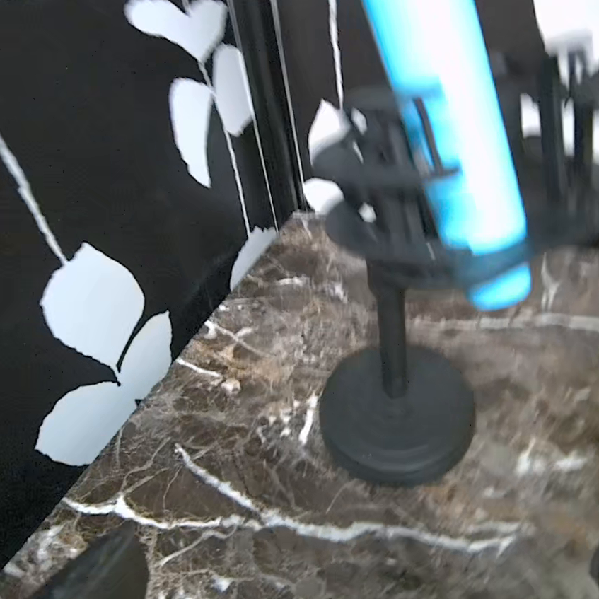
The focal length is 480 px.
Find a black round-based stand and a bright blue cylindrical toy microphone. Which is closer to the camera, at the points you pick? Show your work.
Black round-based stand: at (397, 421), depth ≈ 31.0 cm
Bright blue cylindrical toy microphone: at (439, 91), depth ≈ 15.6 cm
Comparison: 15.6 < 31.0
Closer to the camera: bright blue cylindrical toy microphone
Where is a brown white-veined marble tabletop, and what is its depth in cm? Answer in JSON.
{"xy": [262, 532], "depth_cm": 28.0}
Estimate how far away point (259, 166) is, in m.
0.527
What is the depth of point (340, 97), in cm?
48.7
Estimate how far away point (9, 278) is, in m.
0.297
